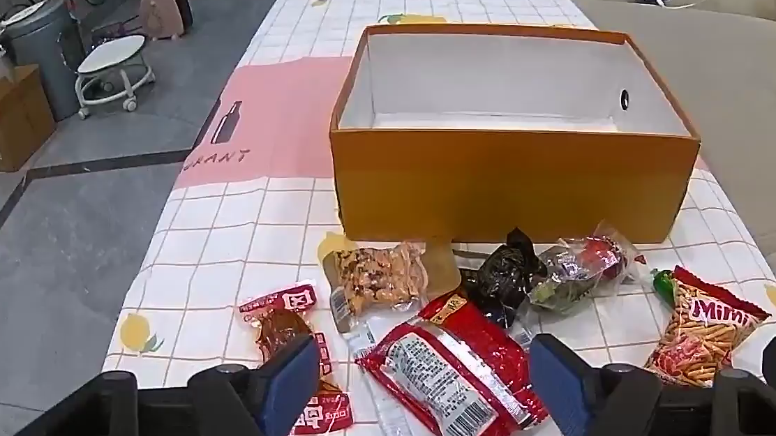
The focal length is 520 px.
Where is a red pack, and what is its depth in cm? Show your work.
Location: (449, 364)
Edges: (421, 421), (504, 332)
Apparent size = sqrt((504 - 421)^2 + (421 - 332)^2) = 122 px
Actual size ≈ 8.0 cm
Distance from the camera = focal length * actual size / apparent size = 520 * 8.0 / 122 = 34.1 cm
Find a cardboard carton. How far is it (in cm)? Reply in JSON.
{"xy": [11, 118], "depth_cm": 122.7}
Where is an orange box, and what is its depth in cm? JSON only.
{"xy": [465, 134], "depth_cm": 37.7}
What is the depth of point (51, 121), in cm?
141.5
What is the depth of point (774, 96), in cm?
65.8
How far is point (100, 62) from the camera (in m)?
1.40
